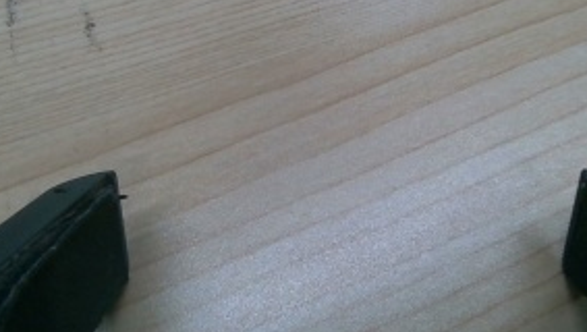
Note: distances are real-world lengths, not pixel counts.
Question: Find the distance between the spot at (9,194) and the spot at (129,200).
Answer: 29 millimetres.

Question: Find the distance between the spot at (9,208) and the spot at (164,306).
Answer: 45 millimetres.

Question: Find the distance between the spot at (61,330) and the spot at (189,46).
Answer: 81 millimetres.

